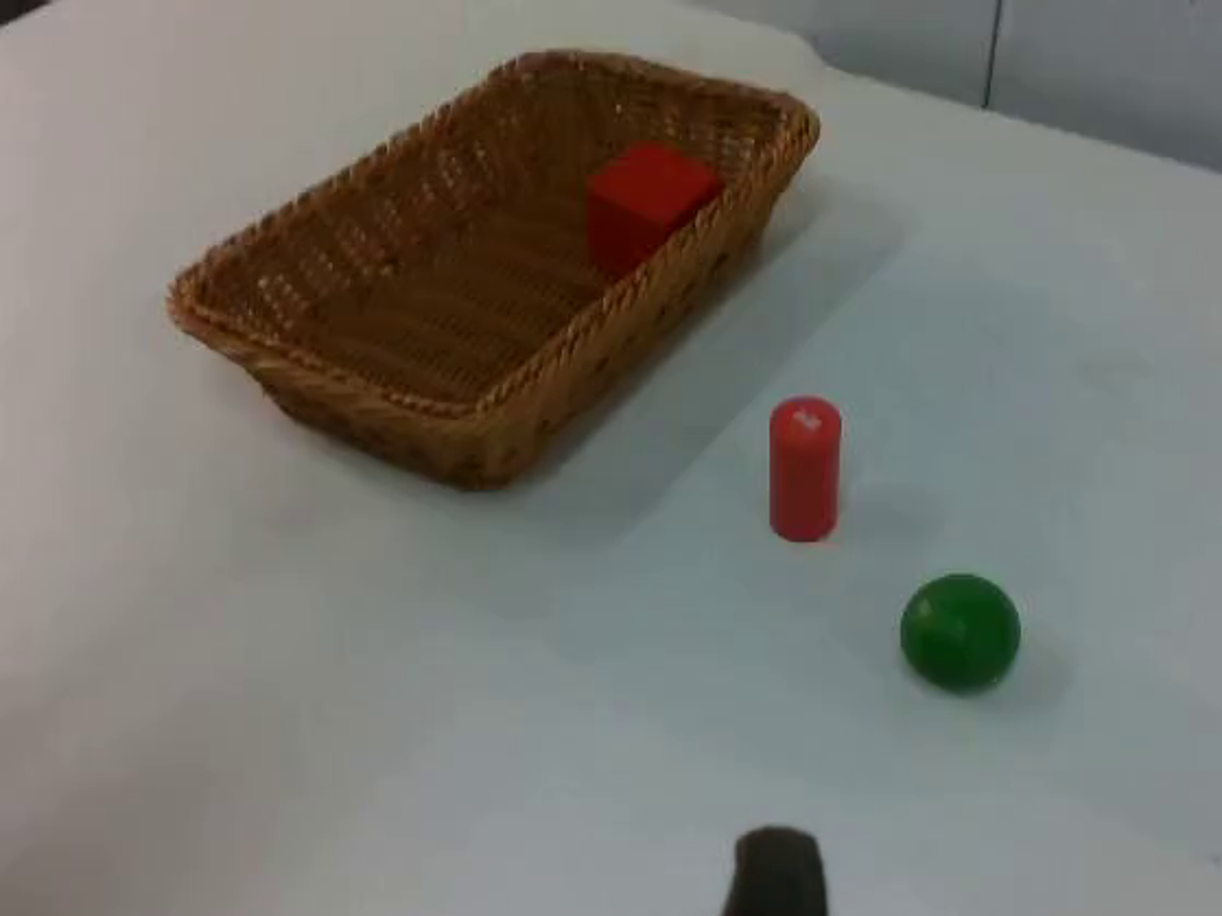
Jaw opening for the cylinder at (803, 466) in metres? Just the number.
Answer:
0.028
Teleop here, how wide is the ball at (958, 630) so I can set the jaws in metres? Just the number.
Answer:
0.043
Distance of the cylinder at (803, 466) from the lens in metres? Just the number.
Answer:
0.528
